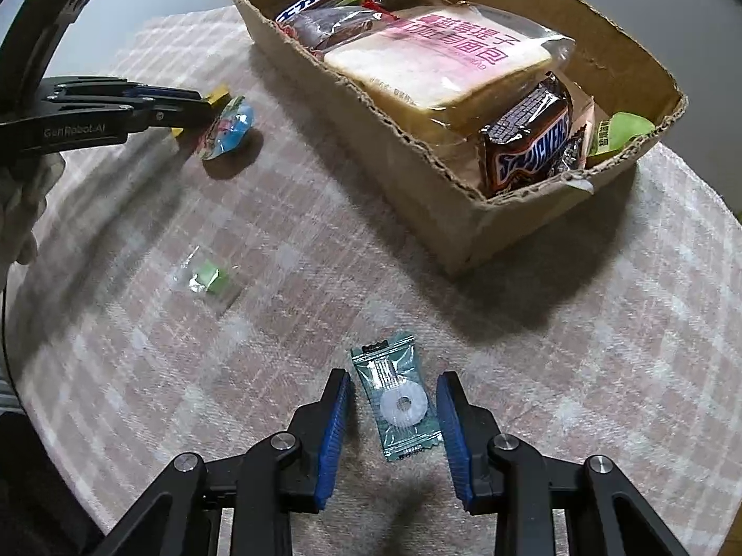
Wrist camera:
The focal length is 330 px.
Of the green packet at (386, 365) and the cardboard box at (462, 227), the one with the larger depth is the green packet.
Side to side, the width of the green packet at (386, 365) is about 2 centimetres.
